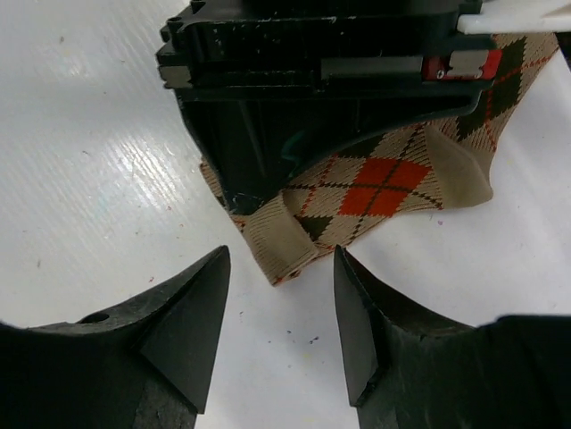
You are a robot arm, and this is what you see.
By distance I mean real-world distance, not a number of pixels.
Between the spot at pixel x=328, y=211 and the spot at pixel x=154, y=416, the distance is 0.138 m.
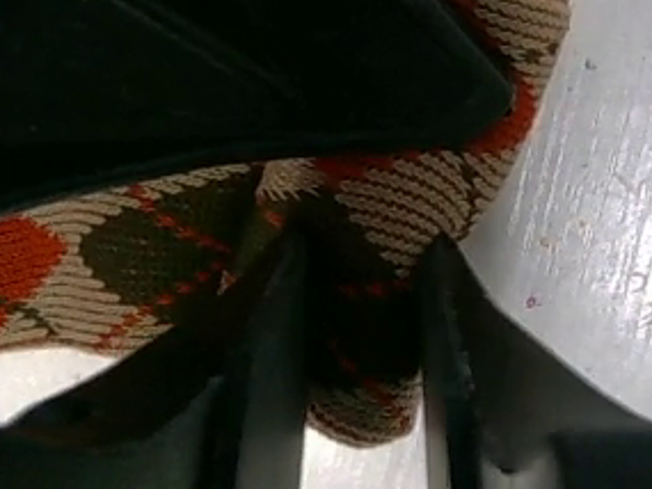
Between the spot at pixel x=282, y=362 and the spot at pixel x=154, y=90, the distance is 0.037 m.
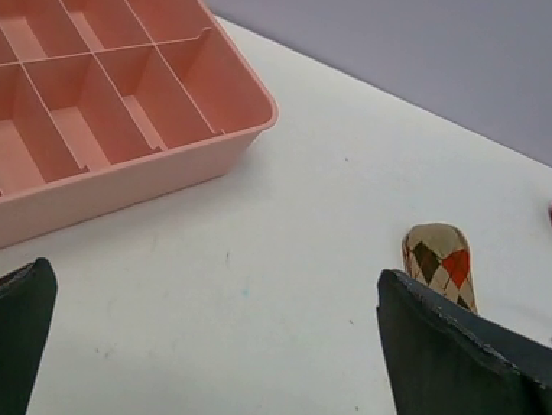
Between the spot at pixel x=97, y=396 and the spot at pixel x=325, y=340, the distance is 0.197 m.
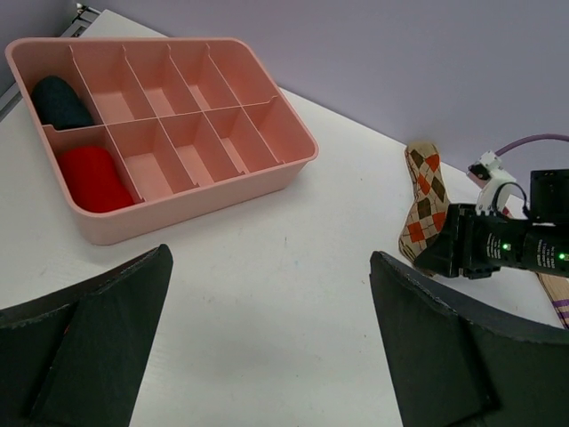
Between the spot at pixel x=92, y=153 and the spot at pixel x=352, y=181, the distance is 0.389 m.
